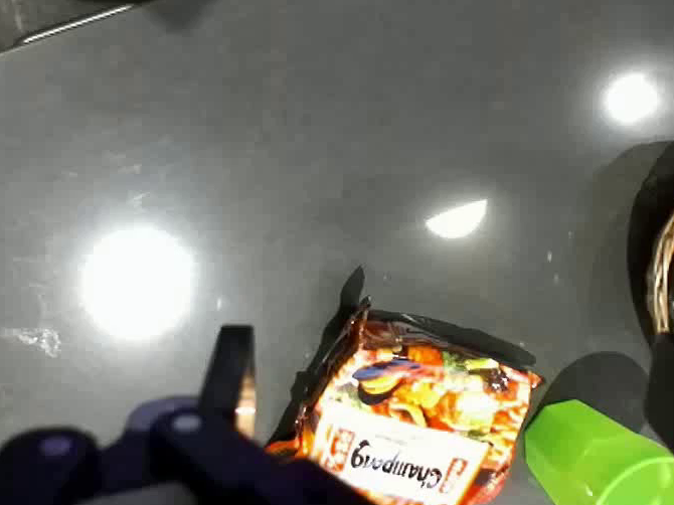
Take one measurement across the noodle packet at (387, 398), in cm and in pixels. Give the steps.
True size ~ 15.8 cm
Edge pixels: (313, 363), (512, 459)
Size in the image = sqrt((512 - 313)**2 + (459 - 363)**2) = 221 px
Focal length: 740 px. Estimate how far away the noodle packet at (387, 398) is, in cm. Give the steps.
Depth = focal length * true size / size in the image = 740 * 15.8 / 221 = 52.9 cm
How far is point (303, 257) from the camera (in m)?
0.489
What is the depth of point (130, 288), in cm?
47.0
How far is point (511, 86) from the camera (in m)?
0.487
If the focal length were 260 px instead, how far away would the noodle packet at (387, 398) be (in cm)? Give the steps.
Depth = focal length * true size / size in the image = 260 * 15.8 / 221 = 18.6 cm
